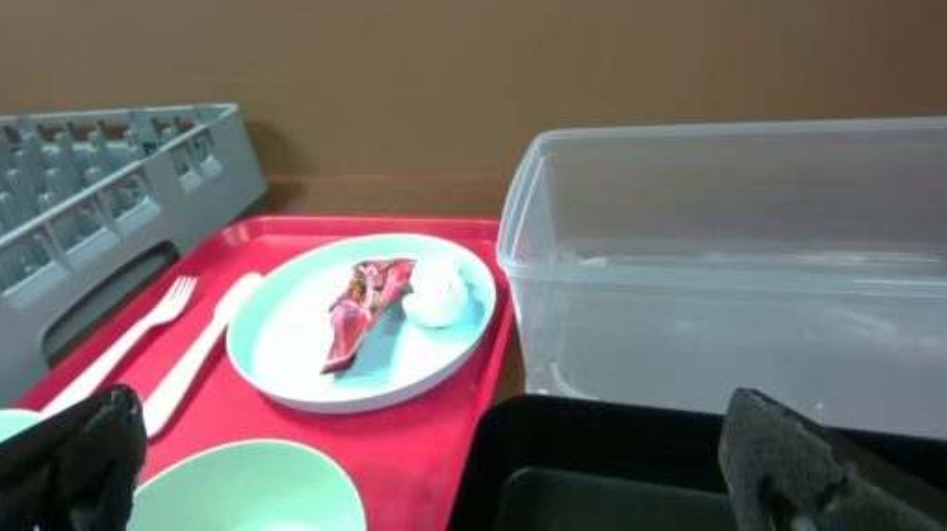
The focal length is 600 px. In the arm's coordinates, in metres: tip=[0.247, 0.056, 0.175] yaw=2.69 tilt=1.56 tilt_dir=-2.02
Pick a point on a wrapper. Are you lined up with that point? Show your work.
Wrapper: at (366, 305)
Going straight down, the gripper lands: below the picture
Offset right in the picture: about -0.072 m
Offset up in the picture: about 0.283 m
Picture right, in the arm's axes = (cos(yaw), sin(yaw)) = (cos(2.69), sin(2.69)) = (-0.900, 0.436)
Picture up, in the arm's axes = (-sin(yaw), cos(yaw)) = (-0.436, -0.900)
Move = offset right * picture right + offset up * picture up = -0.072 * (-0.900, 0.436) + 0.283 * (-0.436, -0.900) = (-0.059, -0.286) m
New position = tip + move = (0.247, 0.056) + (-0.059, -0.286) = (0.188, -0.230) m
Length of the move = sqrt((-0.059)^2 + (-0.286)^2) = 0.292 m
Lined up (within 0.02 m)? 0.292 >= 0.02, so no
